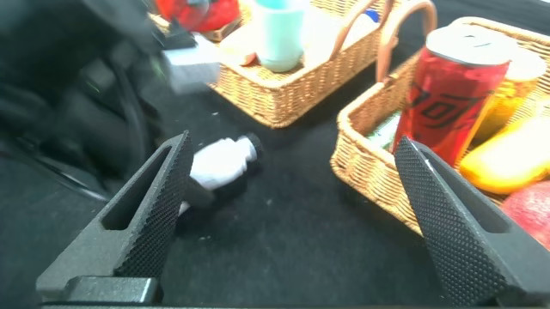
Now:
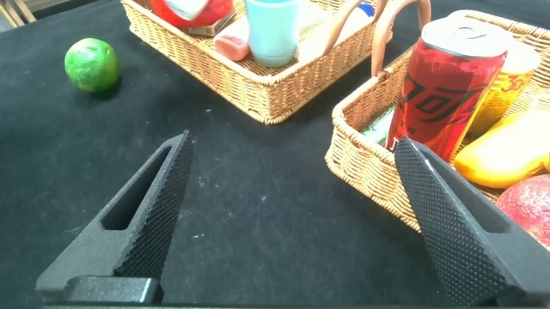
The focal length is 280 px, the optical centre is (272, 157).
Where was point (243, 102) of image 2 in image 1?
[249, 106]
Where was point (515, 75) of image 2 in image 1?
[520, 82]
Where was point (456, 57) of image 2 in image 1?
[461, 64]
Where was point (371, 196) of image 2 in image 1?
[376, 201]
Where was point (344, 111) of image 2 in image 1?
[349, 116]
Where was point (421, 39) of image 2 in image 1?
[426, 46]
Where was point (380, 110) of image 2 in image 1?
[385, 115]
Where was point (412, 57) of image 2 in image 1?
[418, 64]
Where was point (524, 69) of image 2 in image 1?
[529, 77]
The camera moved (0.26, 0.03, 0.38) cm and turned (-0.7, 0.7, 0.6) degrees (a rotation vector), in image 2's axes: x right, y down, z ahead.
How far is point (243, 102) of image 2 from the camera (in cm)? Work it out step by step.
Same point in image 1: (249, 106)
Lens distortion: small
Corrected for the turn = (249, 106) rotated by (0.7, -0.7, -0.6) degrees = (245, 103)
Parallax in x = 245 − 243 = 2 px, too small to triangulate
Depth by eye ≈ 36.2 cm
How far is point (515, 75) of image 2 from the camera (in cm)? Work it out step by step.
Same point in image 1: (520, 82)
Lens distortion: small
Corrected for the turn = (520, 82) rotated by (0.7, -0.7, -0.6) degrees = (514, 77)
Parallax in y = 77 − 75 = 2 px, too small to triangulate
Depth by eye ≈ 25.0 cm
